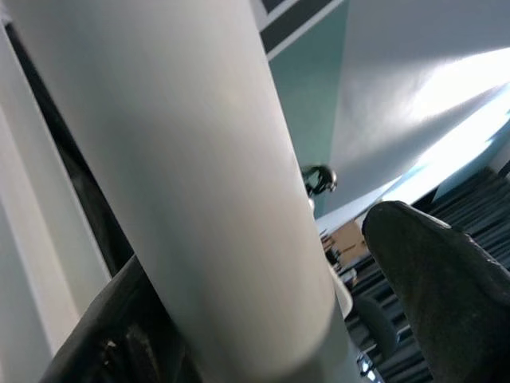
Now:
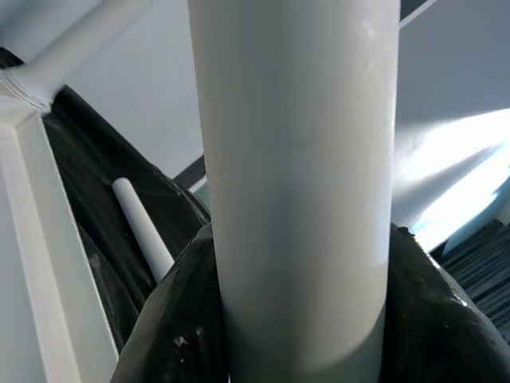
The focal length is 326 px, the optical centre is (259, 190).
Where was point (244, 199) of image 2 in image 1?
moved
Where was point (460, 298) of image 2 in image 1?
on the gripper
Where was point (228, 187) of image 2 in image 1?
moved
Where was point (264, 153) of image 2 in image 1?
out of view
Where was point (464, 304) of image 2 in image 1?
on the gripper
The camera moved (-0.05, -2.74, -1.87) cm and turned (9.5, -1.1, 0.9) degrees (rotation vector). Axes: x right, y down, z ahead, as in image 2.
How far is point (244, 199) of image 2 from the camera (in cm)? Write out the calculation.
In image 1: it moved, so can't triangulate
Depth by eye ≈ 5.7 cm
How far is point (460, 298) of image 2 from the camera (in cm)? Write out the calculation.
In image 1: it moves with the camera, so can't triangulate
Depth by eye ≈ 5.8 cm
